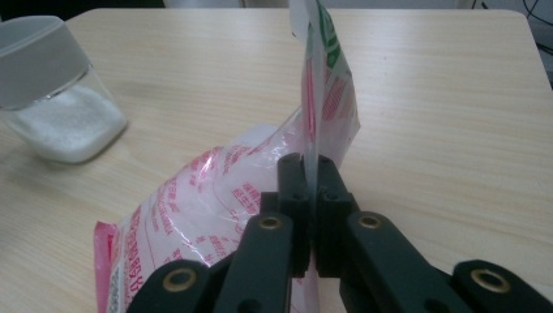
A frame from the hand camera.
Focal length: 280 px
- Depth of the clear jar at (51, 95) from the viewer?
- 8.6 in.
